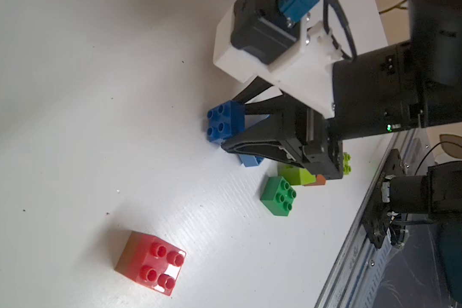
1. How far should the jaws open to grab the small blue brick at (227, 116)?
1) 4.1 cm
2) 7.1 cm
1
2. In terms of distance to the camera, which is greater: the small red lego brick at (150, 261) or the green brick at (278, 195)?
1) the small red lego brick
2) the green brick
2
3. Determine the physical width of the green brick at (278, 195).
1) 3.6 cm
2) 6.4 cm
1
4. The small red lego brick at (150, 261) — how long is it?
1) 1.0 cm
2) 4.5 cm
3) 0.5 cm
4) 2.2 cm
2
